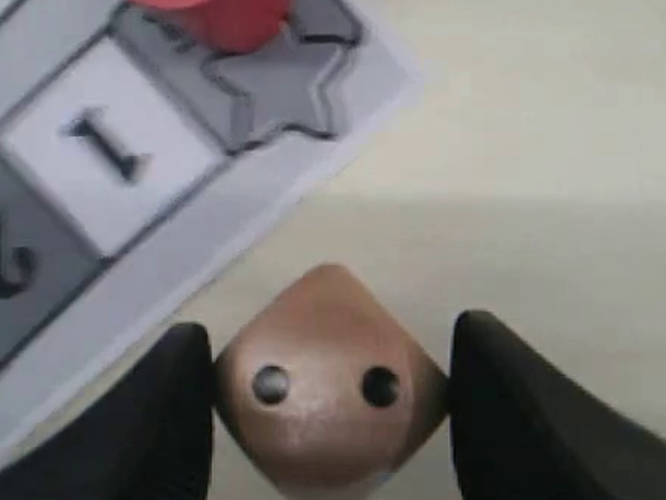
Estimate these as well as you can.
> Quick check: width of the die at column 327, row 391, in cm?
Just about 3.0 centimeters.
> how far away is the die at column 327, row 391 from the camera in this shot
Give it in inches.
It's roughly 4.1 inches from the lens.
